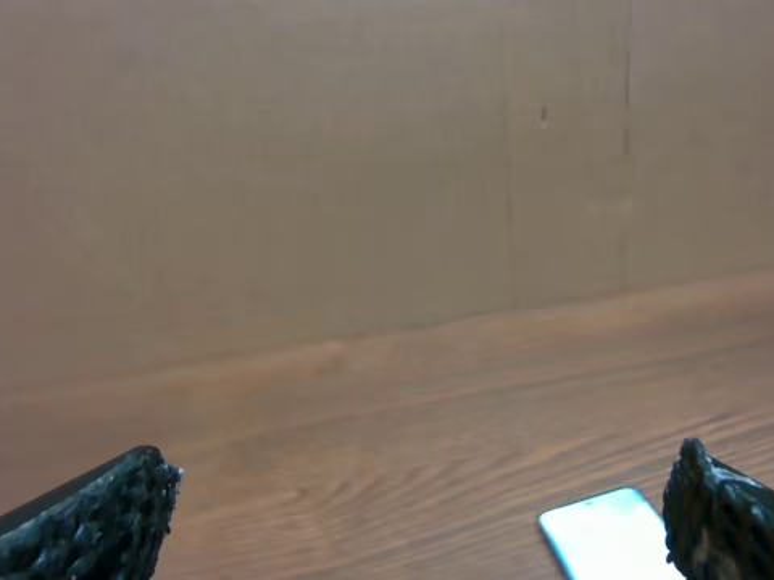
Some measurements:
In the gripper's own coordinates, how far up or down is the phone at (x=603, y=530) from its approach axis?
22.2 centimetres down.
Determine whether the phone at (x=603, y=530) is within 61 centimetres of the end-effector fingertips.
Yes.
